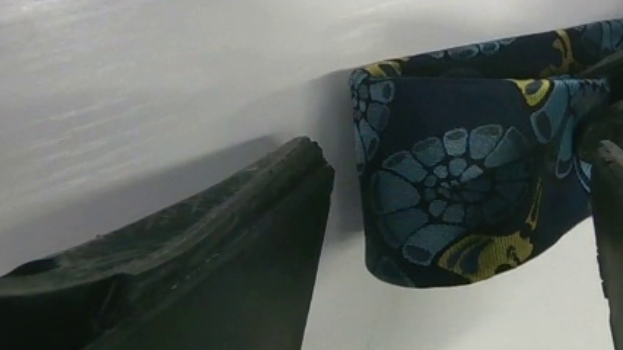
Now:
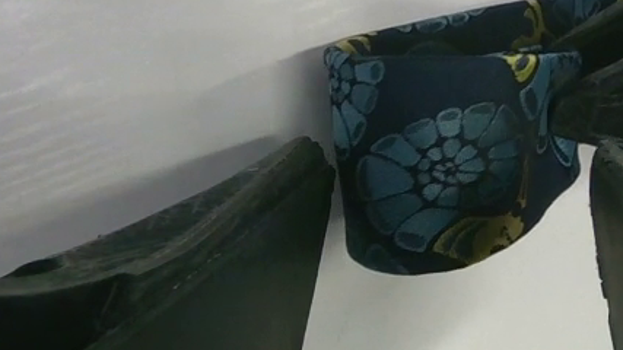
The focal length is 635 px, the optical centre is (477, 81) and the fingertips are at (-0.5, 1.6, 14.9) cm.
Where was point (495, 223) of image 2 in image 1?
[501, 242]
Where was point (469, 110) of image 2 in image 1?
[475, 130]
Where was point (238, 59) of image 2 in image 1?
[272, 77]
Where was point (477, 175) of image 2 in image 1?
[483, 194]
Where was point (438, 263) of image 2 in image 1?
[443, 278]
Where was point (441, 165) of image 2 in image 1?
[446, 182]
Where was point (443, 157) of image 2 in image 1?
[449, 175]
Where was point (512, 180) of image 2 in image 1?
[521, 201]
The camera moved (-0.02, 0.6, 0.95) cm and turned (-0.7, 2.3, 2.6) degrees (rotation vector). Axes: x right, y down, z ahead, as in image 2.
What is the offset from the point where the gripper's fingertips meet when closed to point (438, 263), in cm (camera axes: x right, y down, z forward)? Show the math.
Match in image 1: (443, 278)
Lens distortion: too large to triangulate
Depth ~ 14.8 cm
Right of the camera = (x - centre x) * depth / focal length = (438 - 477) * 14.8 / 635 = -0.9 cm
Down from the camera = (y - centre y) * depth / focal length = (263 - 81) * 14.8 / 635 = 4.2 cm
From the fingertips = (right, down, depth) - fingertips = (-0.9, 4.2, 14.8) - (-0.5, 1.6, 14.9) = (-0.4, 2.6, -0.1) cm
Between the fingers? maybe
